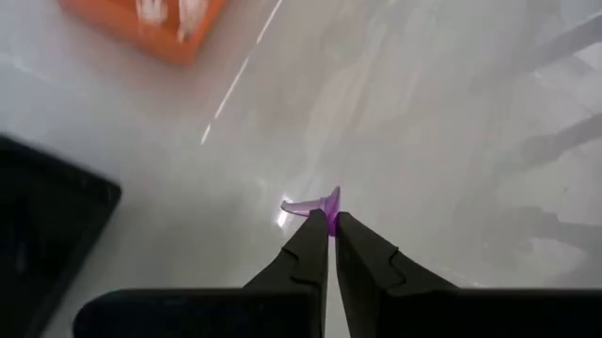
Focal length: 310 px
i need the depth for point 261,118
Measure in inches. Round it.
9 in
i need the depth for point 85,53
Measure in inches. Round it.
8 in
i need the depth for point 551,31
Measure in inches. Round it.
13 in
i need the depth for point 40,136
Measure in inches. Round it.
7 in
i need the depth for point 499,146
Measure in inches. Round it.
12 in
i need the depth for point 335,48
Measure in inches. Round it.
10 in
